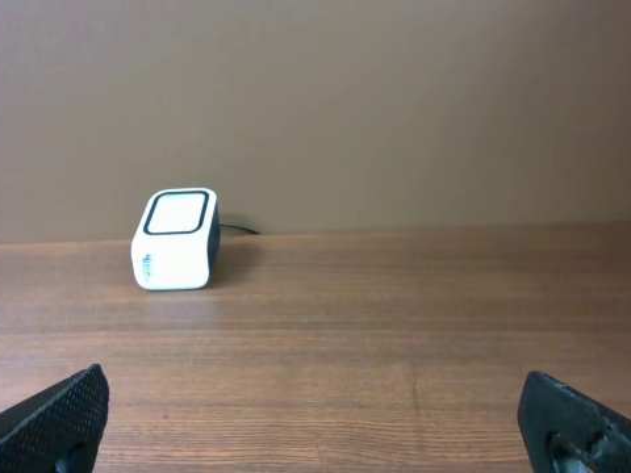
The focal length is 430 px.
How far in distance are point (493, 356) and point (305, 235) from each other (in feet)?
1.074

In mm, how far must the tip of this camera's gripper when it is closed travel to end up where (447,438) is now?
255

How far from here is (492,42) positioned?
53.2 centimetres

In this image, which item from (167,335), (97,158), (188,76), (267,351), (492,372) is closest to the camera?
(492,372)

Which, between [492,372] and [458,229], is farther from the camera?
[458,229]

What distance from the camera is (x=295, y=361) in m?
0.385

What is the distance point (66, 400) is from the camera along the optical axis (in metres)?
0.080

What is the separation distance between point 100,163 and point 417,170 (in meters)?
0.453

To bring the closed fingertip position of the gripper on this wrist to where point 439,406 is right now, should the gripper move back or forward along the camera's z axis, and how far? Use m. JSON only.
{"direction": "forward", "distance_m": 0.236}

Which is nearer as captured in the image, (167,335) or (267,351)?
(267,351)

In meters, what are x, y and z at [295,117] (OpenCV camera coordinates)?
(-0.027, -0.161, 0.577)

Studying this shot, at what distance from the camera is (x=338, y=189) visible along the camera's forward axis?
620 mm

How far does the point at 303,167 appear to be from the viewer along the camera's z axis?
0.606m

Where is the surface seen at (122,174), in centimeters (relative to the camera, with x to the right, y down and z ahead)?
(-27.8, -9.0, 61.4)

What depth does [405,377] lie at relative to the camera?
14.26 inches

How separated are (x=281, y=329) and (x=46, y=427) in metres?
0.363

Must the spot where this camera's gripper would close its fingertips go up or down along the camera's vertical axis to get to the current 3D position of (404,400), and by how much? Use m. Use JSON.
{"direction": "down", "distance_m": 0.096}

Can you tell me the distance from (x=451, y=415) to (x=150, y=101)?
1.696 ft

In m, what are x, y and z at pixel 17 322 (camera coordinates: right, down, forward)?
(-0.326, 0.094, 0.462)

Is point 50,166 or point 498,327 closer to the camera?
point 498,327

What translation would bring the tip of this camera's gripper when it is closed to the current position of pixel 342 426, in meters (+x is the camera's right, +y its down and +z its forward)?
(0.021, 0.108, 0.224)

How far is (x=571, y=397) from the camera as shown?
0.077 meters

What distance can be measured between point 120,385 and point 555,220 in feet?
2.007

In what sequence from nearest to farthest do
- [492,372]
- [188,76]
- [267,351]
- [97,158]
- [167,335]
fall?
[492,372] → [267,351] → [167,335] → [188,76] → [97,158]

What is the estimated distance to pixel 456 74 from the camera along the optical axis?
1.802 ft

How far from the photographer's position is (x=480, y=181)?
0.612 metres

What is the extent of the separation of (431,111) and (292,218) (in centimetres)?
24.7
